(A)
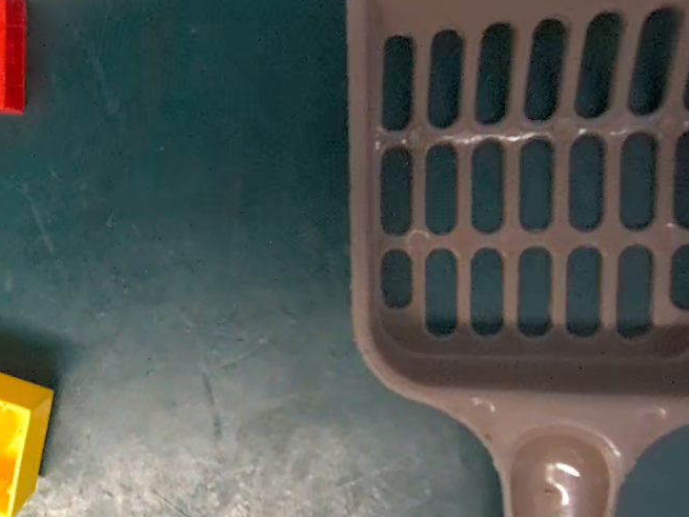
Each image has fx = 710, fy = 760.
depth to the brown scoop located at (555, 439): 7.3 inches
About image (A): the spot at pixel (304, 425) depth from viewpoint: 8.1 inches
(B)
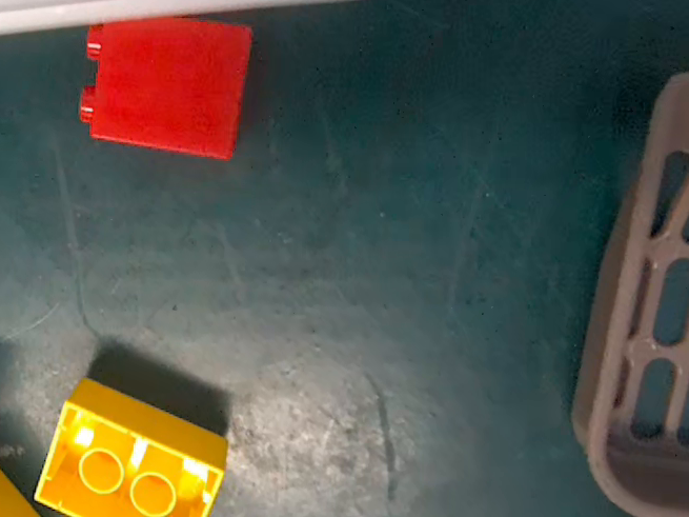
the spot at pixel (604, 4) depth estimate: 8.1 inches
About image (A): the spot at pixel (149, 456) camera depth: 8.1 inches
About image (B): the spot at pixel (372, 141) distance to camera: 8.1 inches
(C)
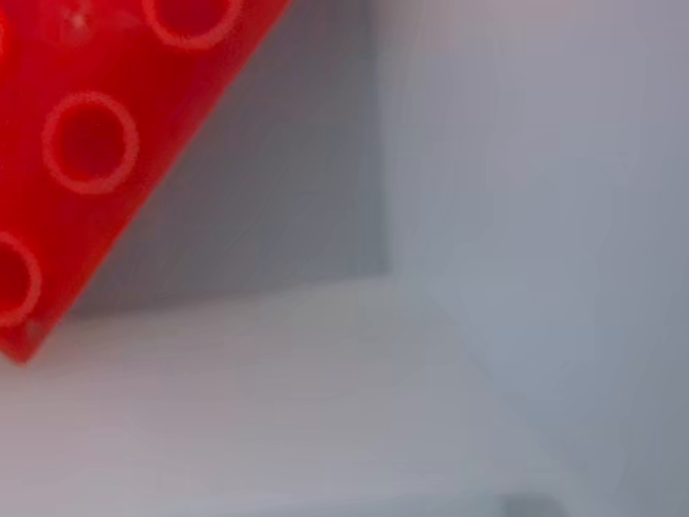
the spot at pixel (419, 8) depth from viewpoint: 3.8 inches
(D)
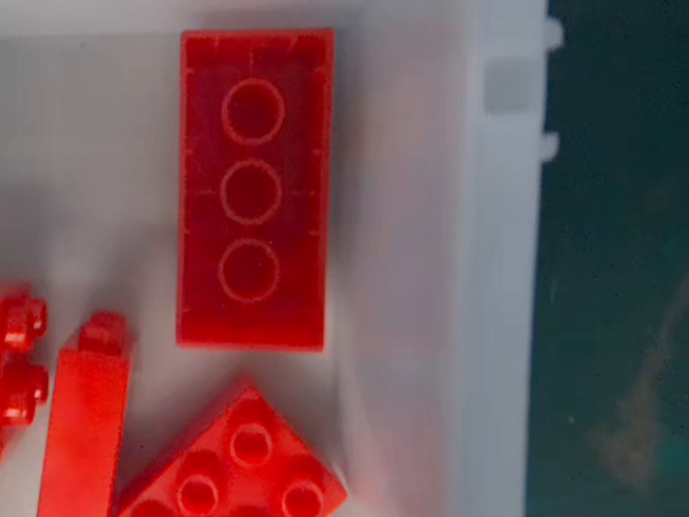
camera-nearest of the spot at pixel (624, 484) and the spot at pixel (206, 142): The spot at pixel (206, 142)
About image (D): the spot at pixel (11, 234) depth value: 6.5 inches
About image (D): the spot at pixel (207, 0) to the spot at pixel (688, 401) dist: 5.6 inches
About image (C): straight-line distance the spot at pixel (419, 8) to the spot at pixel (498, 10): 0.4 inches
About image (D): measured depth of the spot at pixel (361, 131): 6.5 inches
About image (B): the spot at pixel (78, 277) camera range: 8.0 inches
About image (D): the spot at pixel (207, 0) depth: 5.8 inches
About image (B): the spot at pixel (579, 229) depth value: 8.5 inches
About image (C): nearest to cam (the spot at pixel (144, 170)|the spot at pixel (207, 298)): The spot at pixel (144, 170)
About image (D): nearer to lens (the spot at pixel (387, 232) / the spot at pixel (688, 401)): The spot at pixel (387, 232)
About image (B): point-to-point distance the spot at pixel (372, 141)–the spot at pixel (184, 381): 3.3 inches
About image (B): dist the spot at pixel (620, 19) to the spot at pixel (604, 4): 0.2 inches
